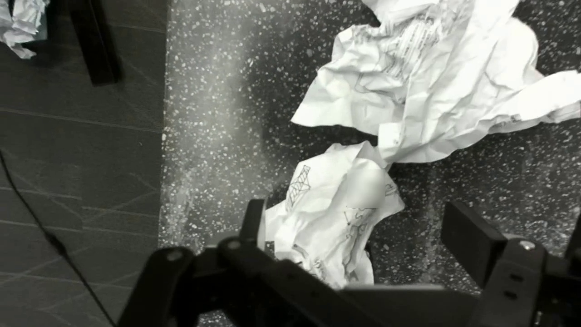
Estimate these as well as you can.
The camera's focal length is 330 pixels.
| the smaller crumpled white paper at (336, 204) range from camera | 8 inches. |
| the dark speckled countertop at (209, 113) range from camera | 9 inches. |
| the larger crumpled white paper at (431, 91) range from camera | 7 inches. |
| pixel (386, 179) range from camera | 8 inches. |
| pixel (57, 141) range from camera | 43 inches. |
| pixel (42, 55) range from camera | 40 inches. |
